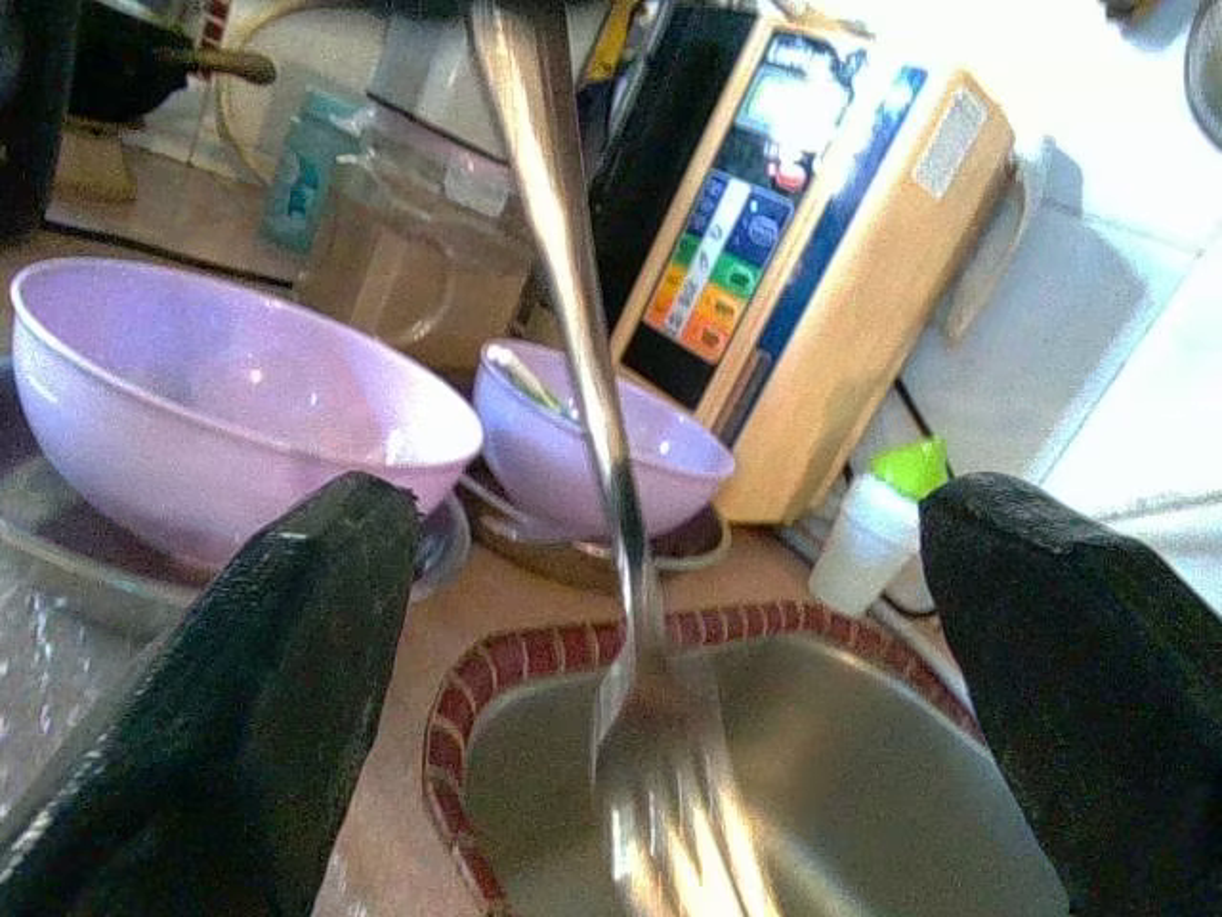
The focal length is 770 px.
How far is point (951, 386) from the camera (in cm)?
52.6
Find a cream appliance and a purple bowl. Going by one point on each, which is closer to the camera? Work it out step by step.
Cream appliance: at (842, 182), depth ≈ 41.0 cm
Purple bowl: at (210, 367), depth ≈ 29.0 cm
Compare the depths: 29.0 < 41.0
Answer: purple bowl
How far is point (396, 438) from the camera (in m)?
0.294
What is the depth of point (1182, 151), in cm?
45.1
